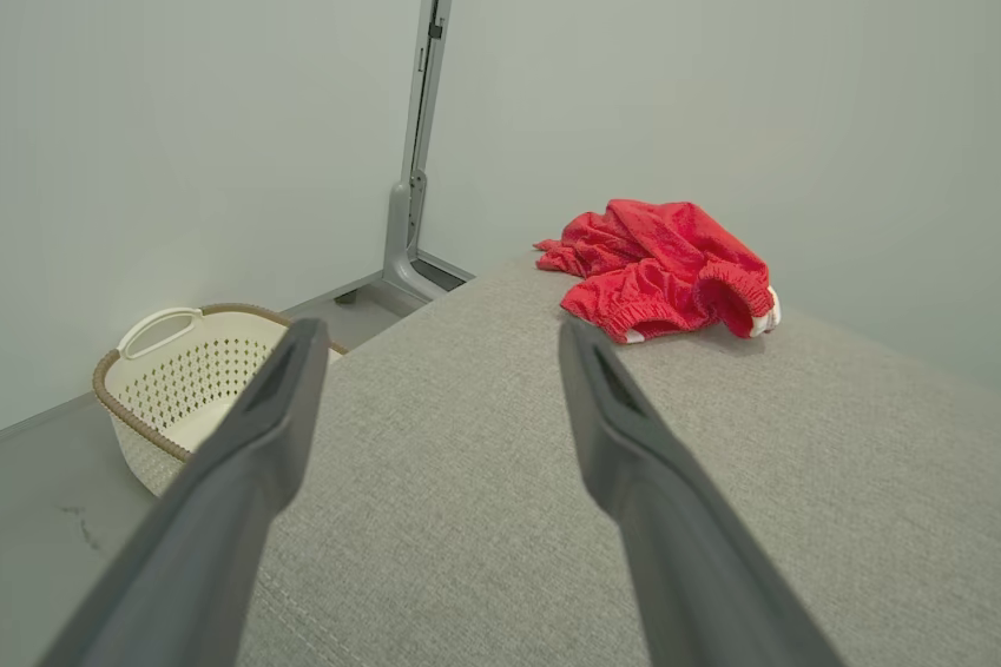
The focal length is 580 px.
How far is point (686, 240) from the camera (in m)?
0.45
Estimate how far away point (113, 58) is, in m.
0.55
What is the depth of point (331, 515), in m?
0.28
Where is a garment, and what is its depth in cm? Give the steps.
Location: (676, 277)
Opposite edges: (571, 273), (765, 264)
Size in the image = √((765 − 571)² + (273 − 264)²) = 194 px
Real size ≈ 15.4 cm
Depth = focal length × real size / size in the image = 580 × 15.4 / 194 = 46.0 cm
